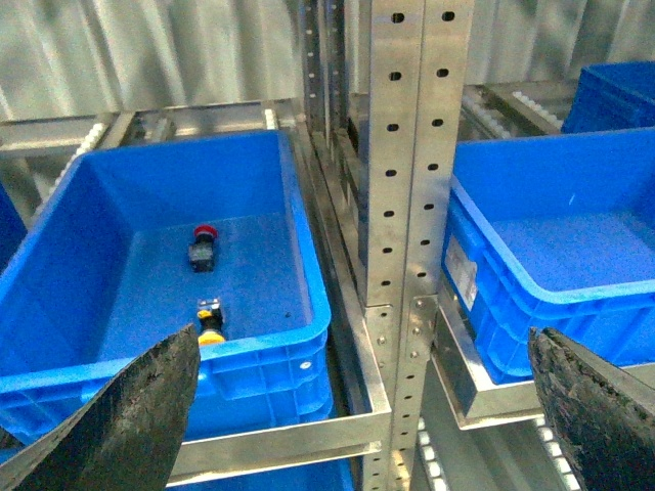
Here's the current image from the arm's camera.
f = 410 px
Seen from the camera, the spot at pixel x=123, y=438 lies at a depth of 7 centimetres.
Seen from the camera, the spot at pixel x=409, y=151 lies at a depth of 40 centimetres.
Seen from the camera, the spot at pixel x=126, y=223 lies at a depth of 73 centimetres.
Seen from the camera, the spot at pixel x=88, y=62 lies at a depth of 101 centimetres.
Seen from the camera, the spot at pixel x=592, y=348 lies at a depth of 45 centimetres.
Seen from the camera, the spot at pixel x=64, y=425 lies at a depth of 7 centimetres.
